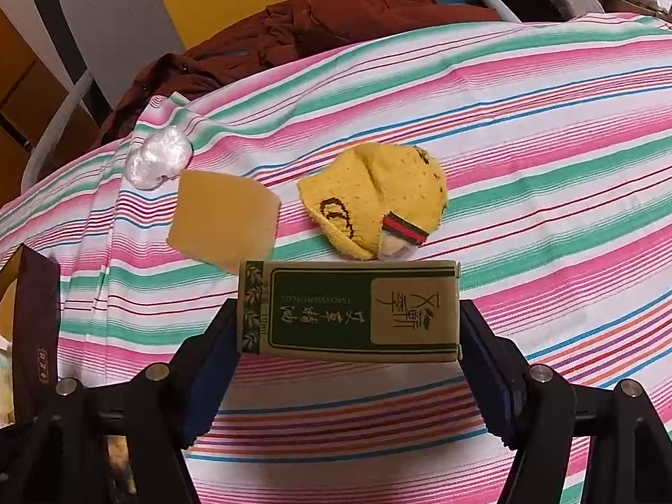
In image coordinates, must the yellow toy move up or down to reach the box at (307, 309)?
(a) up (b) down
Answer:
(b)
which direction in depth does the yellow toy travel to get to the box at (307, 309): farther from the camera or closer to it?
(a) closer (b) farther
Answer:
(a)
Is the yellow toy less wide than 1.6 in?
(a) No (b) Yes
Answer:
(a)
